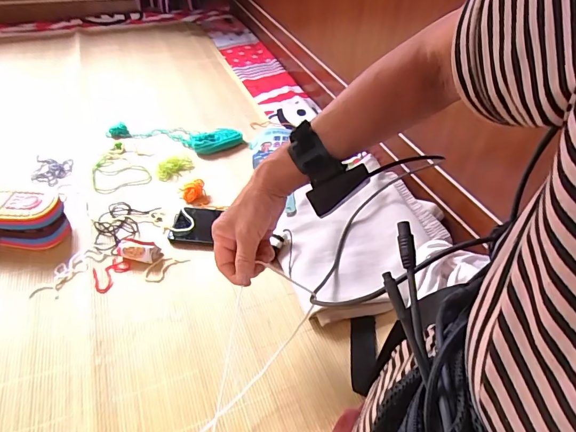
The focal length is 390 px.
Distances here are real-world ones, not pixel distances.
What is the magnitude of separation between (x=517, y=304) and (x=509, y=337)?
0.016 metres

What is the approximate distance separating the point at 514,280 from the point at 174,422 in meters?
0.390

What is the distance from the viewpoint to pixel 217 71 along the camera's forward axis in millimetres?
1107

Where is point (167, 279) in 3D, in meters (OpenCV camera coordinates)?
(-0.176, 0.092, 0.572)

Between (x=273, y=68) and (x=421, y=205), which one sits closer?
(x=421, y=205)

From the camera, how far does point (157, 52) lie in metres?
1.212

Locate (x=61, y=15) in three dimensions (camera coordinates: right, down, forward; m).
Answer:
(-0.783, -0.693, 1.350)

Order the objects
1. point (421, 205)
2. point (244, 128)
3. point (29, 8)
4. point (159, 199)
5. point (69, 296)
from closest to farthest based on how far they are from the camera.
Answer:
point (69, 296) → point (421, 205) → point (159, 199) → point (244, 128) → point (29, 8)

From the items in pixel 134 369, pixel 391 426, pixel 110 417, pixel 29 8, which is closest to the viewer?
pixel 391 426

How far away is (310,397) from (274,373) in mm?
51

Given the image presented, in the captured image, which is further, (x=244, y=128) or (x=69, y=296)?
(x=244, y=128)

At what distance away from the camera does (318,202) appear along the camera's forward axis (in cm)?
42.0

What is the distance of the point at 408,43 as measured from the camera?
35.4cm

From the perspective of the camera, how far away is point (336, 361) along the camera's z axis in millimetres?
484

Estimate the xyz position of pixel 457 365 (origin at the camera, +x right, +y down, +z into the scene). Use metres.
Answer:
(0.101, 0.089, 0.233)

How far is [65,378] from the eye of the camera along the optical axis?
46.4 centimetres

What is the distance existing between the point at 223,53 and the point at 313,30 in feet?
0.991

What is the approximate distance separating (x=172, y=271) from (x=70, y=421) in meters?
0.221

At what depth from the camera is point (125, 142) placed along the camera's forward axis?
32.65 inches

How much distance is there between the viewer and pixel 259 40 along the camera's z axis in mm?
1288

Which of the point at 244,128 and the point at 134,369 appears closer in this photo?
the point at 134,369

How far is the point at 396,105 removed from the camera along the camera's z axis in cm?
37.1

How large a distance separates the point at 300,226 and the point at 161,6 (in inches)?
43.05
